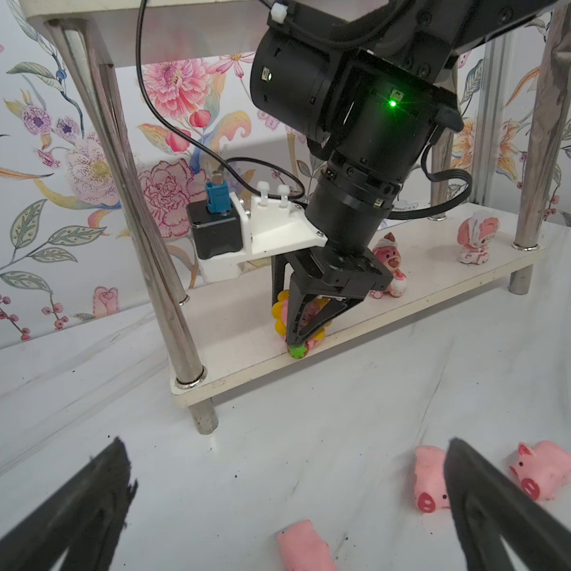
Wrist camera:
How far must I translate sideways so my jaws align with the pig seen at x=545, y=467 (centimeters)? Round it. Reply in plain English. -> That's 19 cm right.
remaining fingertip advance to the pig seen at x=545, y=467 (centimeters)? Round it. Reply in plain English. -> I'd say 9 cm.
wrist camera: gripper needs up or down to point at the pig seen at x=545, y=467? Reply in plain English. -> In the picture, down.
